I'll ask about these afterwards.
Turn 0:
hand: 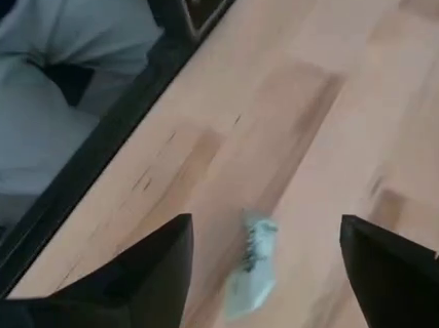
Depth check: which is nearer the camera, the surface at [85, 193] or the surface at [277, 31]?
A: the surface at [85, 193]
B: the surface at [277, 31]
A
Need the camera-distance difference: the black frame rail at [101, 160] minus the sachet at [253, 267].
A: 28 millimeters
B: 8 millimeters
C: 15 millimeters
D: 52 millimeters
D
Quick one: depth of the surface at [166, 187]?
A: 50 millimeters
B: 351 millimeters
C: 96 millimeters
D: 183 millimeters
D
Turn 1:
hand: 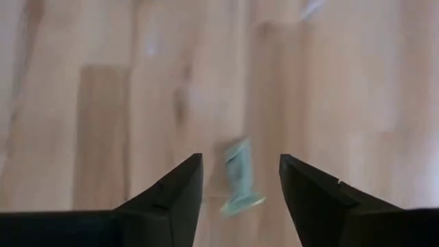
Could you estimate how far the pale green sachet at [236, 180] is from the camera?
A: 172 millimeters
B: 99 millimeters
A
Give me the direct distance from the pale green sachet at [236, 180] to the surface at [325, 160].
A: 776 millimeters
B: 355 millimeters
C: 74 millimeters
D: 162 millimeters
C
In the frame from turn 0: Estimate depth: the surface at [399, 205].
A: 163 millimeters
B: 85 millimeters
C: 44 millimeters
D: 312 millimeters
A
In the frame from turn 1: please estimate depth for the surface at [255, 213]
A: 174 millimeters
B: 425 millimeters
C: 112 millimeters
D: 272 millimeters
A
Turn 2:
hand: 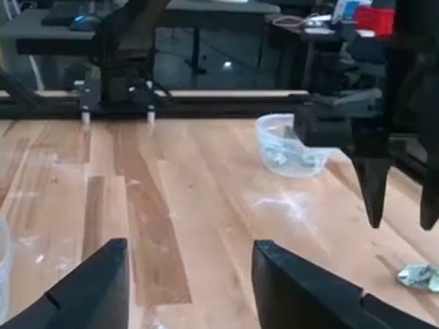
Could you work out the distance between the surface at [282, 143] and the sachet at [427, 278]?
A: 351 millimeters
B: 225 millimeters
B
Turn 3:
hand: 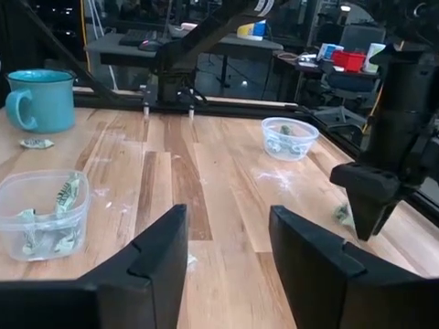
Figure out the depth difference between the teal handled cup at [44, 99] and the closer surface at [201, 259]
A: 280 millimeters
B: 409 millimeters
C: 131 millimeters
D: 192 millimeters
D
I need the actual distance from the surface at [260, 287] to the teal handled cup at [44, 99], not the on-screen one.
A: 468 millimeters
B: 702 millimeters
A
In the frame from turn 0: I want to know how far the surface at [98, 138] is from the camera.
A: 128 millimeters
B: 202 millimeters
B
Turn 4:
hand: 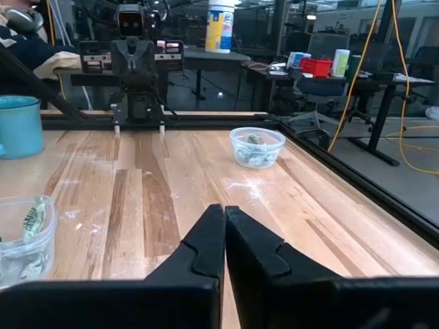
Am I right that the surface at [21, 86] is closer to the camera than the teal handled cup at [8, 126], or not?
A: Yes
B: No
B
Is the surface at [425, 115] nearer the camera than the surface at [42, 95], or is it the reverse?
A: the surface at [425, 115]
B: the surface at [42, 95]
B
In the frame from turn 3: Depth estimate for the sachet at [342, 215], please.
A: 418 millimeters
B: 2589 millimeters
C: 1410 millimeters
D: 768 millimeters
A
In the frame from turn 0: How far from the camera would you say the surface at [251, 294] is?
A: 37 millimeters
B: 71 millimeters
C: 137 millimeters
C
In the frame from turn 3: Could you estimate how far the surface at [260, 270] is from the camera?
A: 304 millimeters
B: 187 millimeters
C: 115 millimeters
A
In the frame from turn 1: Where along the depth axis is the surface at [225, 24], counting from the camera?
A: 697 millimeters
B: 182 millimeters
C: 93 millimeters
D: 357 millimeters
B
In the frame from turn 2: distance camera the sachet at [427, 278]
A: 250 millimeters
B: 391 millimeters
B
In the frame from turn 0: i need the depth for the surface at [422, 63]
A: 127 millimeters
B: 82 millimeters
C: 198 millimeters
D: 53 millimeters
C
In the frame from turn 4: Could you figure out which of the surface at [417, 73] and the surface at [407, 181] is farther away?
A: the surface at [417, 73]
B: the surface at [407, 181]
A
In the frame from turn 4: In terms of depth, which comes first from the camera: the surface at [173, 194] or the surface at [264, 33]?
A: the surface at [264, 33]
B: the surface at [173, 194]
B
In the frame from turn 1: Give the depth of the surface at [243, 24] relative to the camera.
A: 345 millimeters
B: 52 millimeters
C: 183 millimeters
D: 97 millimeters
C
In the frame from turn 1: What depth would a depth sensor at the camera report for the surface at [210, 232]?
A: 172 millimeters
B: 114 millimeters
A
